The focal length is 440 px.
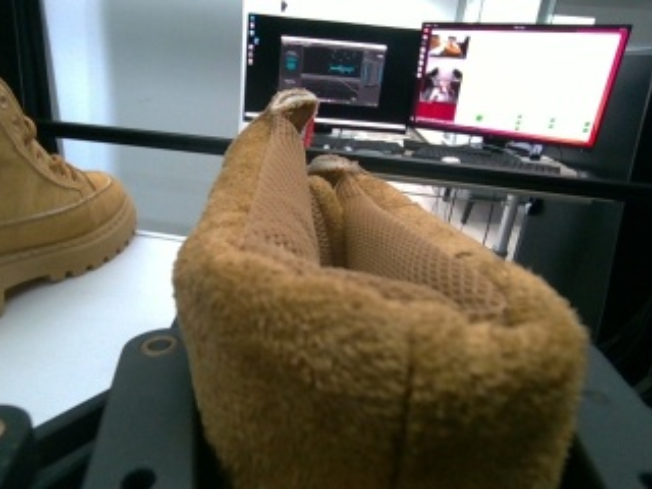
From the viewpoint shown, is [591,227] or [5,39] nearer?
[5,39]

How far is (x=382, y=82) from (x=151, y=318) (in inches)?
58.12

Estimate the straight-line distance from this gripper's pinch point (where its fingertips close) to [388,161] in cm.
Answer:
94.9

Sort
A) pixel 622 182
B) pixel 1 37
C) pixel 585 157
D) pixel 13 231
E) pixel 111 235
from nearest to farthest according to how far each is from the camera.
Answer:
pixel 13 231, pixel 111 235, pixel 622 182, pixel 1 37, pixel 585 157

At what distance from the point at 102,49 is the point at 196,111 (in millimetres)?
387

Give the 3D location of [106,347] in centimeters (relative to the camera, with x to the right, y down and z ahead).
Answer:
(-13.3, 6.2, 25.9)

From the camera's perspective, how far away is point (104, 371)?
23.9cm

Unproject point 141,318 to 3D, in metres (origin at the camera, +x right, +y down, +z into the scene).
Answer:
(-0.125, 0.051, 0.292)

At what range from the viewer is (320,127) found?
164.1cm

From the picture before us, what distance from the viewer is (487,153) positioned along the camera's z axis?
1.534 m

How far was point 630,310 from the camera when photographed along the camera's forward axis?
134.1 centimetres

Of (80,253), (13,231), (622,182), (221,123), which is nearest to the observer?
(13,231)

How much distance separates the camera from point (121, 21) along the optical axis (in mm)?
1475

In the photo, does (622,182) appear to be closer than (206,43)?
Yes

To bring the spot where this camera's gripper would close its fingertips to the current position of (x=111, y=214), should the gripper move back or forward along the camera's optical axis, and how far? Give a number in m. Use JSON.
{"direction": "forward", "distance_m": 0.261}

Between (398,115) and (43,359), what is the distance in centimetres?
155.9

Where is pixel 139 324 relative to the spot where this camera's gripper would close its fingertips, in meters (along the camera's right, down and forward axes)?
(-0.124, 0.047, 0.172)

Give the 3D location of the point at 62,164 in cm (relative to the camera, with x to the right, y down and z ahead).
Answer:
(-19.5, -6.0, 31.2)

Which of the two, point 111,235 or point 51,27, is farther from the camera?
point 51,27

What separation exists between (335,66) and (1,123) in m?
1.446

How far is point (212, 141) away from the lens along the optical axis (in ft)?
3.527

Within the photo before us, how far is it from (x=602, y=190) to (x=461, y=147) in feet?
2.114

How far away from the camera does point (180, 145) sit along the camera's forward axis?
1085 millimetres

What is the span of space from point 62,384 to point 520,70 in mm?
1570

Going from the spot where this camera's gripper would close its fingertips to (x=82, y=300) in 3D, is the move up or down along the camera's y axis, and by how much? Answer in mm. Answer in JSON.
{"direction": "down", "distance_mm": 34}

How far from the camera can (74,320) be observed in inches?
11.16

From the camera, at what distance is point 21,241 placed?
0.918ft
